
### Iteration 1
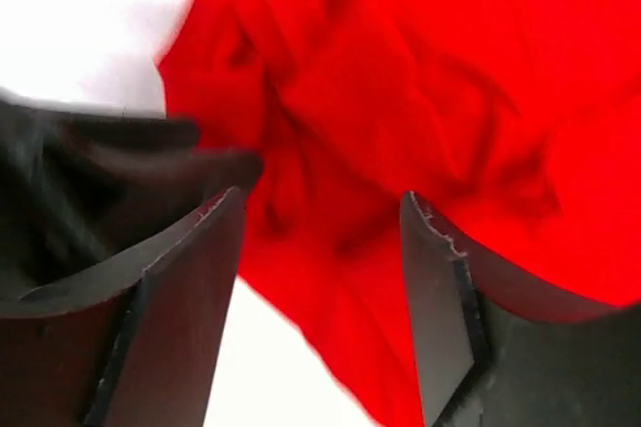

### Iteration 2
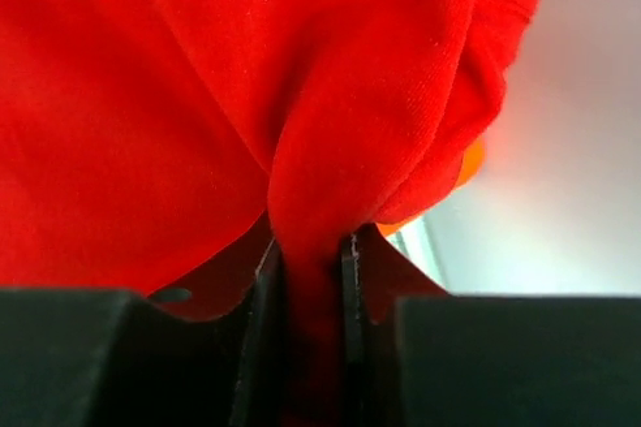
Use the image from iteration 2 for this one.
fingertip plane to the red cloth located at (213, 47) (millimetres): 24
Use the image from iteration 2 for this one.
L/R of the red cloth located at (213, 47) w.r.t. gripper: left
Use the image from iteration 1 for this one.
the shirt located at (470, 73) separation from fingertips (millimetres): 129
